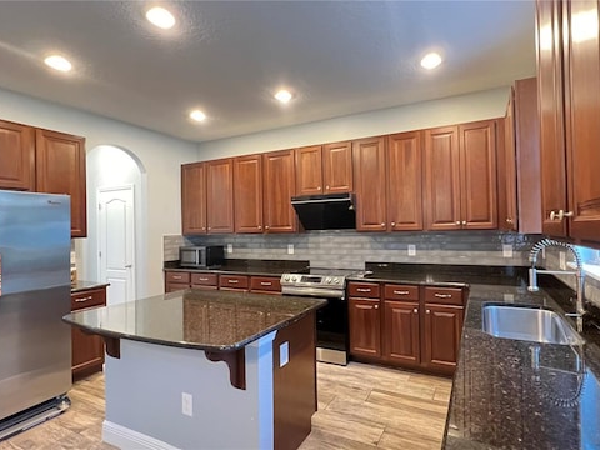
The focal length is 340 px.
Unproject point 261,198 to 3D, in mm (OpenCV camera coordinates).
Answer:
(-448, -334, 4263)

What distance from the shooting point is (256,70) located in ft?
9.28

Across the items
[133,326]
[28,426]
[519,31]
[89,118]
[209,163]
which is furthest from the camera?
[209,163]

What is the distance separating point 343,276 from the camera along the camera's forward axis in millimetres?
3446

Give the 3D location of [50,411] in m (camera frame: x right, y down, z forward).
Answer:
(-1.87, 1.42, 2.76)

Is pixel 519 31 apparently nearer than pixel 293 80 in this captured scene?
Yes

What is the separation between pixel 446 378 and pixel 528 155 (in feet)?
6.69

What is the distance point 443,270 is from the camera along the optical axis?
3435 millimetres

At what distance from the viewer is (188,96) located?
3405mm

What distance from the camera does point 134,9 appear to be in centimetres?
208

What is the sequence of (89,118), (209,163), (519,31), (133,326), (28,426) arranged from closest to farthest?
(133,326)
(519,31)
(28,426)
(89,118)
(209,163)

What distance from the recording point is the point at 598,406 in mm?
849

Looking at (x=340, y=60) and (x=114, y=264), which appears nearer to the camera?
(x=340, y=60)

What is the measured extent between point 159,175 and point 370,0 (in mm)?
3634

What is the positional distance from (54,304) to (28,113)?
6.26 feet

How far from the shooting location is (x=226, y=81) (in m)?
3.06

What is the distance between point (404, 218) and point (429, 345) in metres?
1.24

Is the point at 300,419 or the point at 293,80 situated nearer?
the point at 300,419

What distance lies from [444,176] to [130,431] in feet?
10.4

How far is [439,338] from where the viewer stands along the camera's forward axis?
294 cm

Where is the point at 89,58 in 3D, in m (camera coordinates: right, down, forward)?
(-1.55, -1.25, 2.69)

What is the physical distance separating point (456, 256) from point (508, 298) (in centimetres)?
125

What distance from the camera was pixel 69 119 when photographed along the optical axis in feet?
12.3
